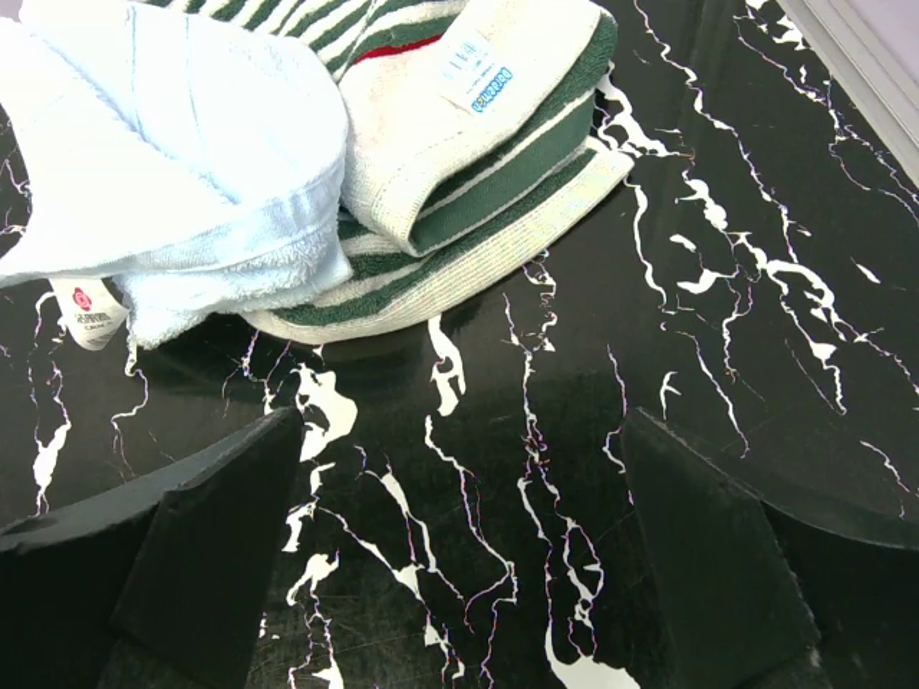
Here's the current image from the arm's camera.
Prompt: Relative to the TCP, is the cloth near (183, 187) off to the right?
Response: no

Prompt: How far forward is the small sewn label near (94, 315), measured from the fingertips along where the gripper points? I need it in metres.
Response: 0.071 m

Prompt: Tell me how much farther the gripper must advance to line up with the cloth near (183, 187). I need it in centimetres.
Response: 7.5 cm

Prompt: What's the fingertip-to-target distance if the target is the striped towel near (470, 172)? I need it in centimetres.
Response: 12.5 cm

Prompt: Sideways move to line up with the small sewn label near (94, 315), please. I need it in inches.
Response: 5.7 in left

